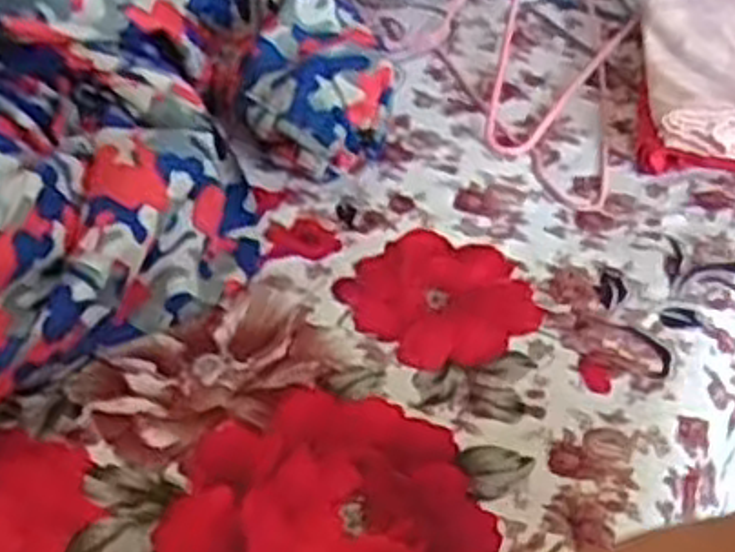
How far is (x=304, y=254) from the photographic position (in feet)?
2.33

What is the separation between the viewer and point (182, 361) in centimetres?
64.3

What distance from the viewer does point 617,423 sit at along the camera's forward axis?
0.58 meters

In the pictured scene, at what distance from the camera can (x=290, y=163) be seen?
76.1 centimetres

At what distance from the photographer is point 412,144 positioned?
0.79m

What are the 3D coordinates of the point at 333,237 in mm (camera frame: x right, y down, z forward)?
(-17, -22, 722)

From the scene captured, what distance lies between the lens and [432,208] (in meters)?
0.74

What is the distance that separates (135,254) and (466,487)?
0.21 m

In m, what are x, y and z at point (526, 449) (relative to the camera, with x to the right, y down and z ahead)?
(0.083, 0.090, 0.573)

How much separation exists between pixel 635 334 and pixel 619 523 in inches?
5.35

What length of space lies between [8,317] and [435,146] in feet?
1.03

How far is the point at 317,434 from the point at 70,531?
0.407 feet

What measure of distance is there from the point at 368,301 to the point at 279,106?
6.12 inches

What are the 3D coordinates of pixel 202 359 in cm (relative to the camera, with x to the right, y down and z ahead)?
(-8.6, 4.7, 64.3)

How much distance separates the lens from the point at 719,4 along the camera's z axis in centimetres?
83.9

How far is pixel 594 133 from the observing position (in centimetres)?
79.5

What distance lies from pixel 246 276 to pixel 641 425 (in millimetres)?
252

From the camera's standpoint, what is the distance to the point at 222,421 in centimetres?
60.7
